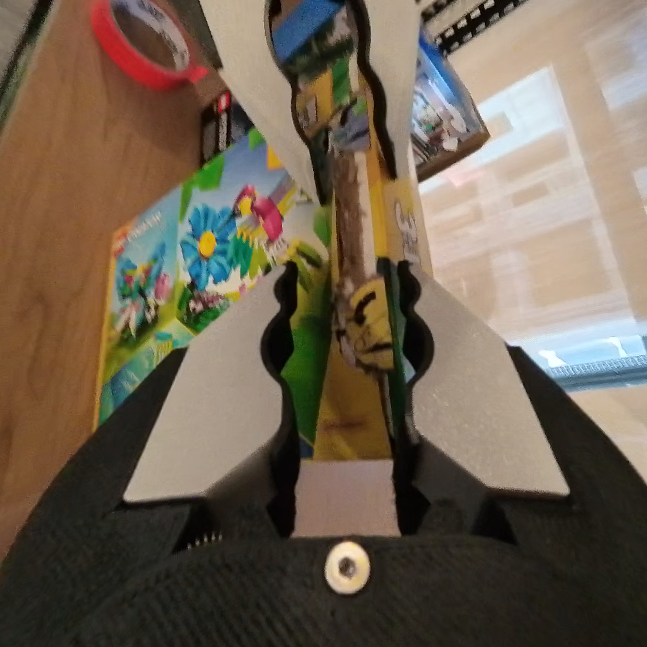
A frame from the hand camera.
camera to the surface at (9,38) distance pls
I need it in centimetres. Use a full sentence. The depth of the surface at (9,38) is 143.1 cm.
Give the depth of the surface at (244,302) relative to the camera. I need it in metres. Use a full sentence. Relative to the camera, the surface at (244,302) sits at a depth of 0.113 m.
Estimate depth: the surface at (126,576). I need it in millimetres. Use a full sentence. The estimated depth of the surface at (126,576) from the camera is 58 mm.
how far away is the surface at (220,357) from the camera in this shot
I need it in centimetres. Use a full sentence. In this image, the depth of the surface at (220,357) is roughly 9.4 cm.
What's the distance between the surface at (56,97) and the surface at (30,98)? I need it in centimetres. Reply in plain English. Straight-line distance, the surface at (56,97) to the surface at (30,98): 2.2 cm.
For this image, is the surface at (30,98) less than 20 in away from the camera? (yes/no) yes
